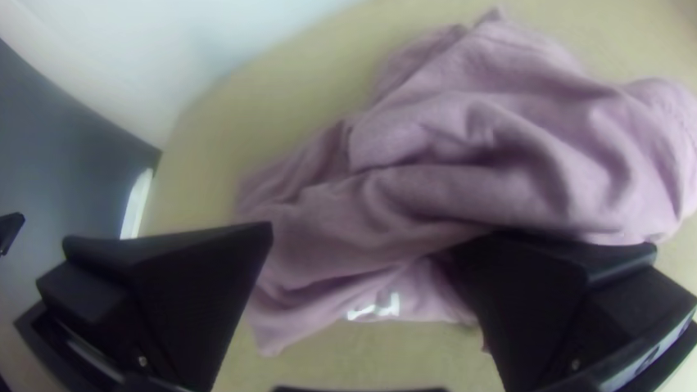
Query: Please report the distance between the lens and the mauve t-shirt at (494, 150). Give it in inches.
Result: 3.0in
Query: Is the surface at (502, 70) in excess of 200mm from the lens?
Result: No
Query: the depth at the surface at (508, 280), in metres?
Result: 0.066m
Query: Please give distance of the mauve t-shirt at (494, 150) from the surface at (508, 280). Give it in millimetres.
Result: 39mm
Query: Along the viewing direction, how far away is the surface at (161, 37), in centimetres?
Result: 48.8cm
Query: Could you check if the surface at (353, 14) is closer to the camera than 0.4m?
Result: Yes
